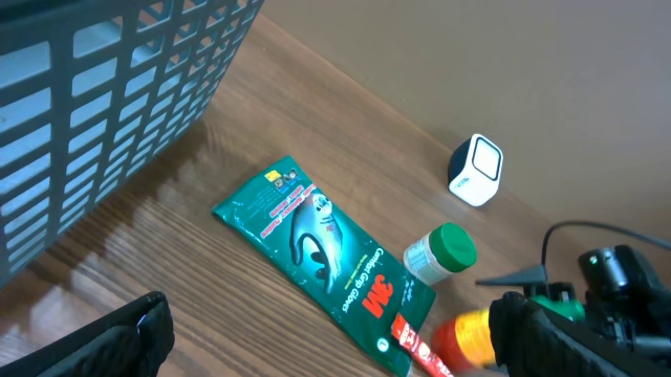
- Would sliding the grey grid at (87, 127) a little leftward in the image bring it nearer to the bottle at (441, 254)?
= no
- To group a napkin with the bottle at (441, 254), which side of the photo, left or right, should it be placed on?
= right
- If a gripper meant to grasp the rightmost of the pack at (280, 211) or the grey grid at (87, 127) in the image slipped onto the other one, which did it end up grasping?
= the grey grid
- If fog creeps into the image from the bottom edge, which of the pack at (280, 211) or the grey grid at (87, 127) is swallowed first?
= the pack
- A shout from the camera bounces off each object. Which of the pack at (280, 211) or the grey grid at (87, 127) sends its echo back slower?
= the pack
